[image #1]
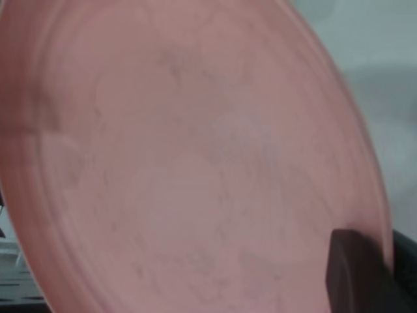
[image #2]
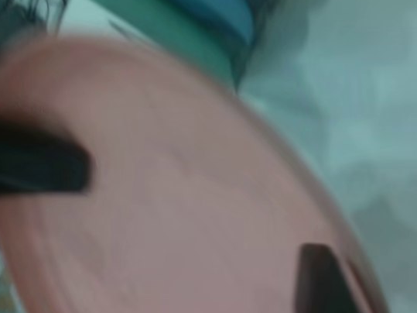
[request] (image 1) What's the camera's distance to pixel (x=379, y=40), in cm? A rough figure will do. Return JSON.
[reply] {"estimate_cm": 25}
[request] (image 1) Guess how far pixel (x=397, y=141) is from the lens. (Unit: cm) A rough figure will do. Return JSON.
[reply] {"estimate_cm": 23}
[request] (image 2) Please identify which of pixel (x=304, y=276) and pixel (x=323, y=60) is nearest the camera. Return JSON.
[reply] {"estimate": "pixel (x=304, y=276)"}
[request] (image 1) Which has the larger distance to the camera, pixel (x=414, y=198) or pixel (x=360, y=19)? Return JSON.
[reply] {"estimate": "pixel (x=360, y=19)"}
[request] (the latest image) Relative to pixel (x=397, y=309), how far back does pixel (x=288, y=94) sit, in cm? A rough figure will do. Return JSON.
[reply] {"estimate_cm": 10}
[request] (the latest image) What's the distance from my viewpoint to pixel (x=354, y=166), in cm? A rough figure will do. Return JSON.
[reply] {"estimate_cm": 32}
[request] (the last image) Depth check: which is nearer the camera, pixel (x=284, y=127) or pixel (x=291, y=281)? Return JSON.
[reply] {"estimate": "pixel (x=291, y=281)"}
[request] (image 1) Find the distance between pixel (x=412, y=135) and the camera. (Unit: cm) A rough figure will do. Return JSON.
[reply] {"estimate_cm": 23}
